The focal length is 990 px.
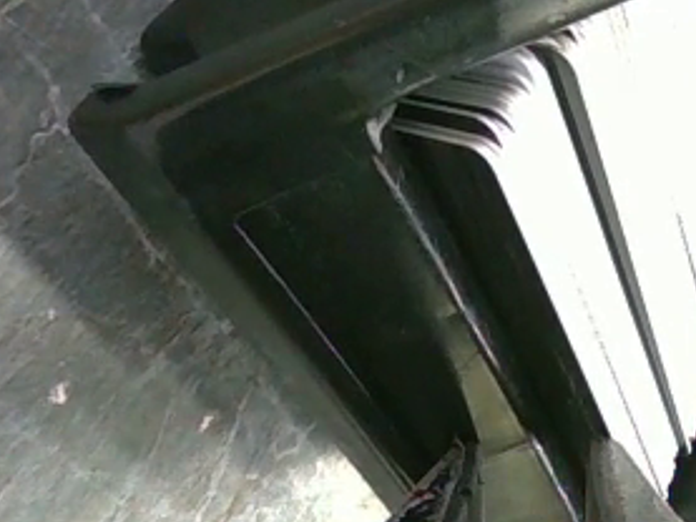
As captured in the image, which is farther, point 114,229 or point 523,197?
point 114,229

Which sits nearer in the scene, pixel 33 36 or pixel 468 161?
pixel 468 161

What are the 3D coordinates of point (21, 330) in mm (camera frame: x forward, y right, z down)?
(133, -40, 9)

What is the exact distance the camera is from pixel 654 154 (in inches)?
5.26

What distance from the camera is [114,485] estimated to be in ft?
0.48

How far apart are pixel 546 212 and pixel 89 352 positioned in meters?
0.07

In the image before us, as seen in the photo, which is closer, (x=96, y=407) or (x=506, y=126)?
(x=506, y=126)

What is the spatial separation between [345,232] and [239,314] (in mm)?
19

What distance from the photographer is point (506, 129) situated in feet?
0.35

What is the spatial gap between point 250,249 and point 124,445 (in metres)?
0.04

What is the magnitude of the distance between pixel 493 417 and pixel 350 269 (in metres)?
0.03

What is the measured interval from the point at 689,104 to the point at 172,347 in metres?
0.08

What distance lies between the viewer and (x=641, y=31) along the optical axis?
0.400 ft

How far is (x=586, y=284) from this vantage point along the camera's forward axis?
126 millimetres

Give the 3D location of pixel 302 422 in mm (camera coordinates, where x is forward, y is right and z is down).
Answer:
(173, -7, 28)

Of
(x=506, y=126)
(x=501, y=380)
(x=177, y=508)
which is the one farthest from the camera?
(x=177, y=508)

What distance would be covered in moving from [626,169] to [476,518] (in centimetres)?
5.0

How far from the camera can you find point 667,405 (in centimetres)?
15.5

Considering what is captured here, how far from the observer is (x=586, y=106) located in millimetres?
115

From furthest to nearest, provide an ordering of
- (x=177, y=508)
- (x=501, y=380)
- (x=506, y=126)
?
(x=177, y=508), (x=501, y=380), (x=506, y=126)

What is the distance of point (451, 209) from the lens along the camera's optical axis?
0.377 feet

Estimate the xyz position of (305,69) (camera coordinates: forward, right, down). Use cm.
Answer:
(10.4, -0.4, -1.9)

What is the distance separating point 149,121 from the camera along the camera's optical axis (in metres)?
0.11
